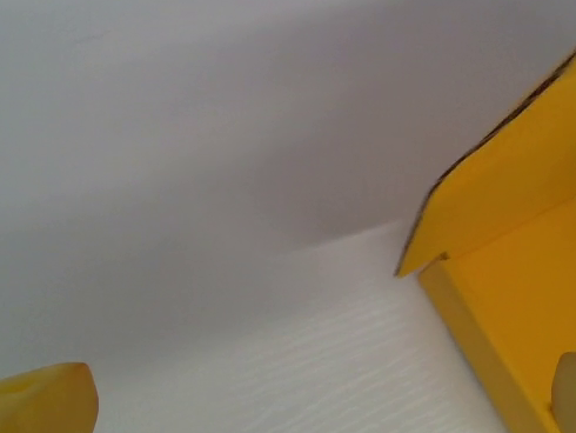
Point to the paper box, then give the depth in mm.
x=575, y=308, 247 mm
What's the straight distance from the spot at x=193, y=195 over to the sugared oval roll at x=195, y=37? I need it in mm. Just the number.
No sugared oval roll in this image
How much further away from here is the spot at x=212, y=250 than the spot at x=538, y=187? I need it in mm. Just the number.
43
Along the viewing direction, how far away is the spot at x=366, y=137? I need it in mm. Just the number.
268
